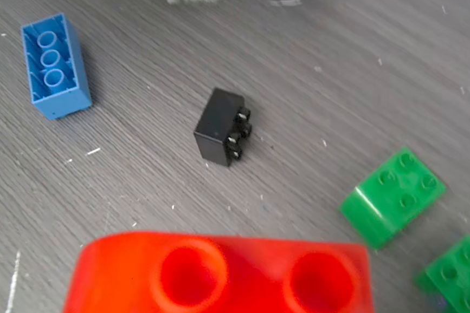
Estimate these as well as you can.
Q1. distance camera the blue eight-stud lego brick at (60, 95)
A1. 23.3 cm.

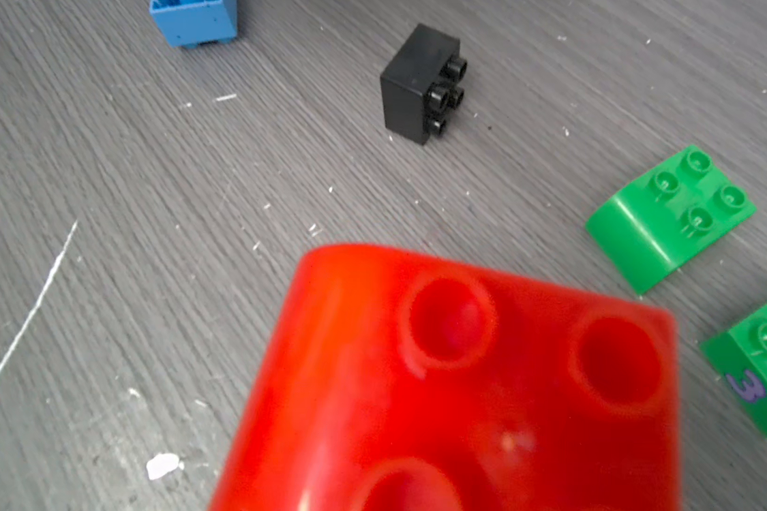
Q2. distance camera the green square brick at (683, 206)
A2. 16.1 cm.

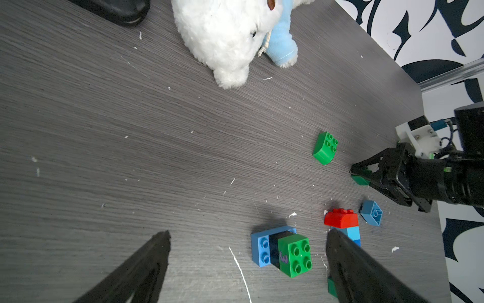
Q3. distance camera the green brick at (326, 143)
A3. 30.1 cm.

